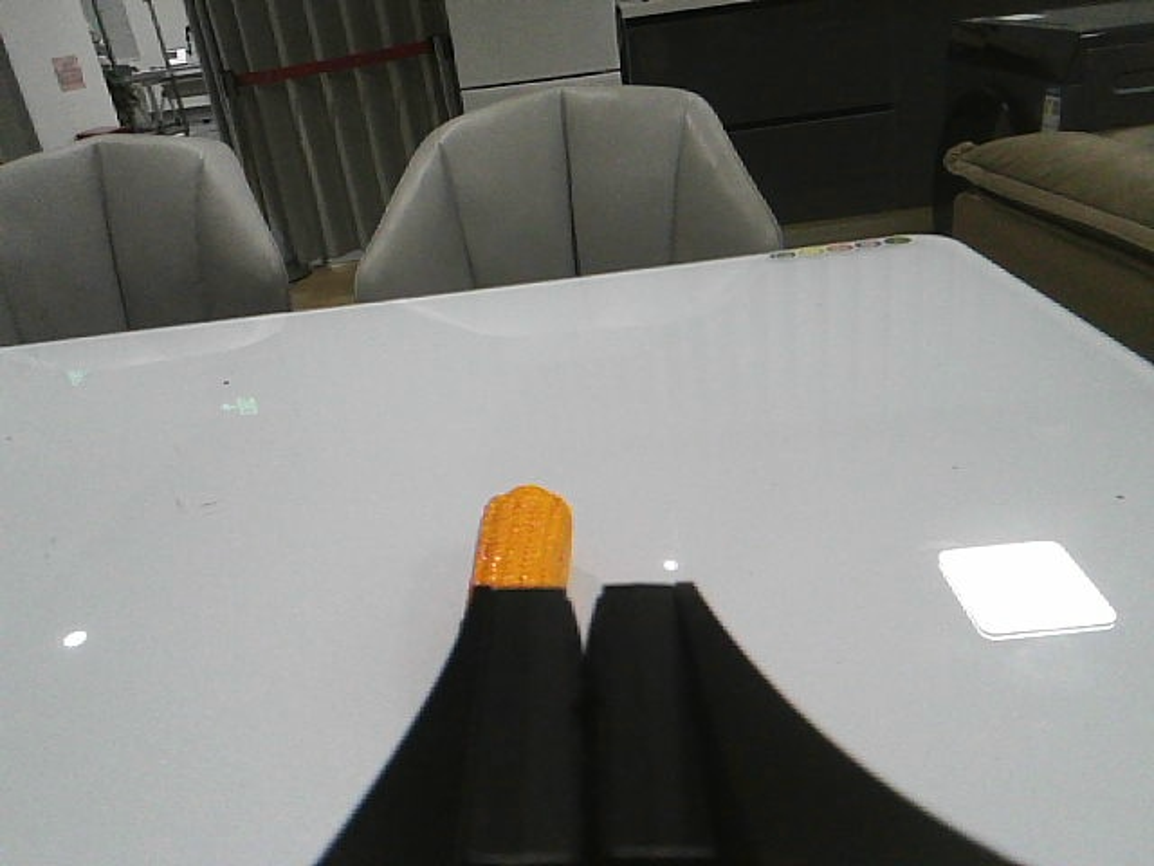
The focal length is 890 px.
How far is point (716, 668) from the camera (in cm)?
9.7
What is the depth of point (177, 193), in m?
1.155
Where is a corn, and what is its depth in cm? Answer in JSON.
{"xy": [527, 524], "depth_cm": 41.3}
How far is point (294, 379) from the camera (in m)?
0.740
